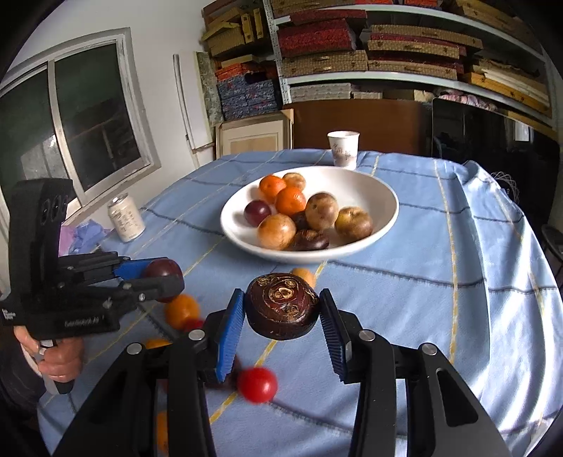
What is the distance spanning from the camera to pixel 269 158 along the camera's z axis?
2.072 feet

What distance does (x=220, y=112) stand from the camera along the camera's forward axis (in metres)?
1.53

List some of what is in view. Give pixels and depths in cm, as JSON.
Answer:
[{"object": "dark flattened fruit", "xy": [281, 305], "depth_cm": 10.7}, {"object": "white bowl", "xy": [383, 196], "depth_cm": 29.9}]

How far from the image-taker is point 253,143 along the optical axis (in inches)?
55.18

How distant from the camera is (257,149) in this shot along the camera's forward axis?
1408 mm

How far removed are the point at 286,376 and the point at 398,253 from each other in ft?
0.61

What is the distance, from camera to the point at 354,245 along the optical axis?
0.681 ft

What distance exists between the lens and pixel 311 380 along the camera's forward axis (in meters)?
0.14

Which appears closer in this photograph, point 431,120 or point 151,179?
point 431,120

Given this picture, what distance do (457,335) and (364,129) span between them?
124.1 centimetres

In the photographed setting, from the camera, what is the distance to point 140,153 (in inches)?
46.17

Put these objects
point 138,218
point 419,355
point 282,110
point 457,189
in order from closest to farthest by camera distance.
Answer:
point 419,355 < point 457,189 < point 138,218 < point 282,110

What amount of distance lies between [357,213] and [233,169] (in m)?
0.47

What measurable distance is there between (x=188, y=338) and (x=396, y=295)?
19.3 centimetres

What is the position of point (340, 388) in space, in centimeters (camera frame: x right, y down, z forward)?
(4.4, 11.4, 13.4)

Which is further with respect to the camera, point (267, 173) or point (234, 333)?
point (267, 173)

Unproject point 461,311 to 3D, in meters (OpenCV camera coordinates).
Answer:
(0.178, 0.071, 0.152)

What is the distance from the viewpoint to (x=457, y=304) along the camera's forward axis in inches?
6.30
